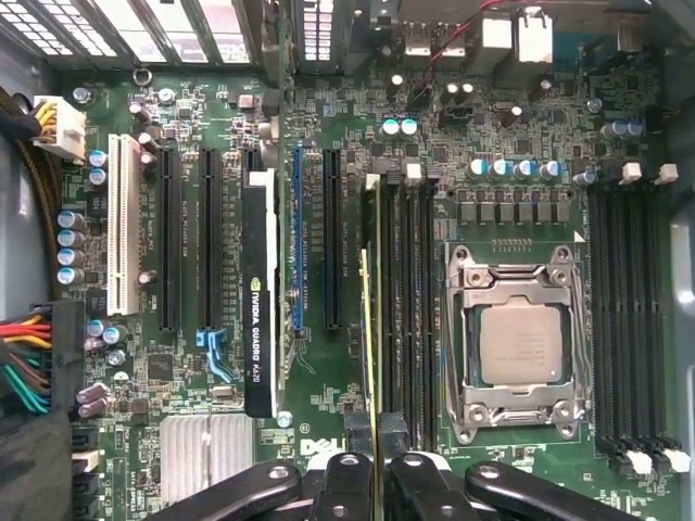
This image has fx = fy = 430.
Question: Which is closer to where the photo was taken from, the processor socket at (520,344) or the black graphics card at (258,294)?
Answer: the black graphics card

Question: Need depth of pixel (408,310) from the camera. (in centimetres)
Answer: approximately 22.0 cm

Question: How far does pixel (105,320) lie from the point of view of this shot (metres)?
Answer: approximately 0.210 m

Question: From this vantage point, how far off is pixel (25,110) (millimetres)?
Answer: approximately 194 mm

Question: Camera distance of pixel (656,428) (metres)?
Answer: approximately 0.227 m

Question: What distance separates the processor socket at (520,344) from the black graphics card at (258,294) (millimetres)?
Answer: approximately 142 mm

